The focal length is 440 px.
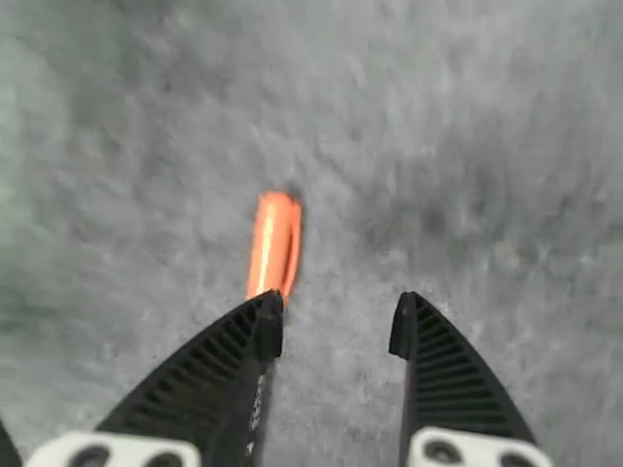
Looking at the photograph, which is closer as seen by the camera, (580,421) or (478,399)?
(478,399)

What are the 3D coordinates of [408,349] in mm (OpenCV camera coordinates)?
(22, 29, 109)

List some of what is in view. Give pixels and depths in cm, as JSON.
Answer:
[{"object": "orange pen", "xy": [274, 244], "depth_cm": 15.6}]

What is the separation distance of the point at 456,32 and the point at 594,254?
91 mm

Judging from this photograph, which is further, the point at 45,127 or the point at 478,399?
the point at 45,127

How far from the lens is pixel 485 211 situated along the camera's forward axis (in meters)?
0.156

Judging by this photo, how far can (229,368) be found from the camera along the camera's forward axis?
9.9 centimetres

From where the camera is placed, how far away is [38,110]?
162 mm

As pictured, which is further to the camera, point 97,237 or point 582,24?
point 97,237

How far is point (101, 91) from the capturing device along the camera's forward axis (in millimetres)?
159

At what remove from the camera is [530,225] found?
0.511 ft

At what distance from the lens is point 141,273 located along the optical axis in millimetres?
169

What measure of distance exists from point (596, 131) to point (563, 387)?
0.307 ft

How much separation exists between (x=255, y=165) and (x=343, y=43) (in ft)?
0.171

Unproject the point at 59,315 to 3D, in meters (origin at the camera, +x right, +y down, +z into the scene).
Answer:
(-0.103, 0.032, 0.174)

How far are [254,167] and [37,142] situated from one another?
0.082 meters

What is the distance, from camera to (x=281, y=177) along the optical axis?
159 mm

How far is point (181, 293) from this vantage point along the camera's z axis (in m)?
0.169
